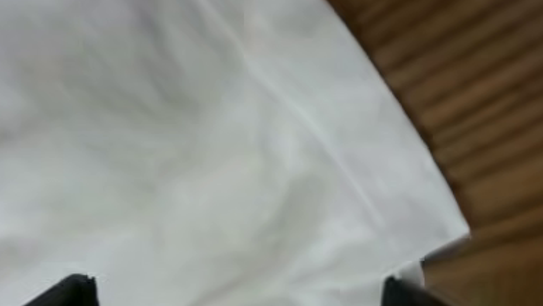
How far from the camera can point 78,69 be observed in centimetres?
14.3

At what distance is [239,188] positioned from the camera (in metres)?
0.163

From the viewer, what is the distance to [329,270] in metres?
0.180

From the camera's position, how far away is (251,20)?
0.127 meters

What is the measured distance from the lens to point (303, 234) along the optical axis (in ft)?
0.563

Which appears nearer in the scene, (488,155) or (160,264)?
(488,155)

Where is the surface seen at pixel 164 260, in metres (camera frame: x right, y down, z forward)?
(-0.045, 0.045, 0.192)

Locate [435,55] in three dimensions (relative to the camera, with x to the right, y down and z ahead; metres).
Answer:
(0.044, -0.027, 0.127)

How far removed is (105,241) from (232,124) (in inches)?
3.42

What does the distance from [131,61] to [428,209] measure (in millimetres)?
109

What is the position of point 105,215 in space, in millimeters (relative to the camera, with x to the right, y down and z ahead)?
(-68, 25, 183)

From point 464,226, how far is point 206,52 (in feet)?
0.343

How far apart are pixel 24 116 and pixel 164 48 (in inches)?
2.50

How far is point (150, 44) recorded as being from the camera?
0.135 m

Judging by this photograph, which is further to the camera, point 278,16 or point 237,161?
point 237,161

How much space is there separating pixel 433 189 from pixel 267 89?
0.210ft

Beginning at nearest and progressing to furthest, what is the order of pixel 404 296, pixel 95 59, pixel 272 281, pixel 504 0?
pixel 404 296, pixel 504 0, pixel 95 59, pixel 272 281

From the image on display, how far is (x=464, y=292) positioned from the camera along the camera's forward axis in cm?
18.2

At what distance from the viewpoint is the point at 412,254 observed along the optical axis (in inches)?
6.79

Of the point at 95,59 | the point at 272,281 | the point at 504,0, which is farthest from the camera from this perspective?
the point at 272,281

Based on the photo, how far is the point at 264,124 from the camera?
0.483 feet

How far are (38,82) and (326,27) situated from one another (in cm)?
9.7

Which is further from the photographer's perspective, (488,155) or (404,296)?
(488,155)
